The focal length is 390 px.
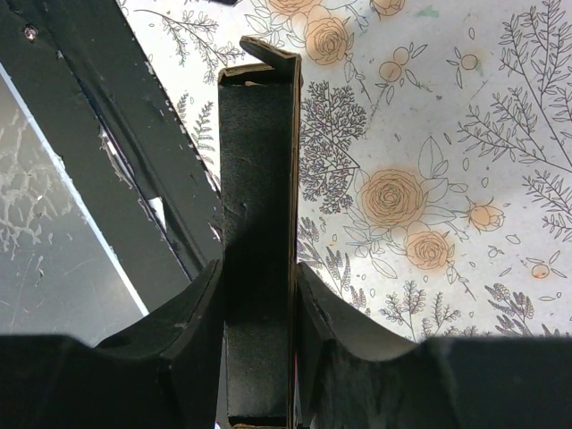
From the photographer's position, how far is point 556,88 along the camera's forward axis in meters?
0.214

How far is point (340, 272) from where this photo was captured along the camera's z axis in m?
0.278

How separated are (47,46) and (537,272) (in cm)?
37.8

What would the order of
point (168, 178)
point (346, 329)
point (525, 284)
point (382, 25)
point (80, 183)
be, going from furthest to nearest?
point (80, 183), point (168, 178), point (525, 284), point (382, 25), point (346, 329)

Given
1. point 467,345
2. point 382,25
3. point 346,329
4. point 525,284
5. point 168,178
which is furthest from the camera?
point 168,178

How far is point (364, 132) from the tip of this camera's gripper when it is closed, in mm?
135

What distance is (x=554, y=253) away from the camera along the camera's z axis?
0.237m

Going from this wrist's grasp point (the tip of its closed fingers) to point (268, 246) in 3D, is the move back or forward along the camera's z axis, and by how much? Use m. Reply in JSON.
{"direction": "back", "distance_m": 0.021}

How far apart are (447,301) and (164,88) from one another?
24.6 cm

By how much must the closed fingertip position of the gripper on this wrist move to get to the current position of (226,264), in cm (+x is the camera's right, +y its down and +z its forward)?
(-1.0, -0.3, -1.7)

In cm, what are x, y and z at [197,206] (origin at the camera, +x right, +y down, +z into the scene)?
(-6.9, -0.6, 29.5)

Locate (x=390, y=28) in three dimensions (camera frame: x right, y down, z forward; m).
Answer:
(0.059, -0.107, 0.226)

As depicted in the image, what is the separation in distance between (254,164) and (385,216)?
15.6 cm

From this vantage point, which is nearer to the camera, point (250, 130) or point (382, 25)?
point (250, 130)

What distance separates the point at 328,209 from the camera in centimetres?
26.7

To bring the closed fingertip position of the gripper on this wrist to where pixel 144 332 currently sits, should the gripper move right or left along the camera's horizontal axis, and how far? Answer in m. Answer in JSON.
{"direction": "left", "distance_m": 0.018}

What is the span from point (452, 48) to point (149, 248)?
0.845 feet

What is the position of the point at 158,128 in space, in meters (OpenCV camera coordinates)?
(-0.096, -0.065, 0.285)

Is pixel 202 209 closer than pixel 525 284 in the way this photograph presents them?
No

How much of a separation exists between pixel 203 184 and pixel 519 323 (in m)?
0.234

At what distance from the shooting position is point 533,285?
0.806ft

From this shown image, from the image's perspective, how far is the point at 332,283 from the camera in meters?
0.283

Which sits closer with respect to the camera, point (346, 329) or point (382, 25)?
point (346, 329)

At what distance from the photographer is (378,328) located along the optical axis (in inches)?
3.24

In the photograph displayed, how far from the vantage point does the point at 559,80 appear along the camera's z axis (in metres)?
0.212

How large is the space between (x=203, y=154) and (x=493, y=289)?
0.707 feet

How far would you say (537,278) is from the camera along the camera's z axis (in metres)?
0.244
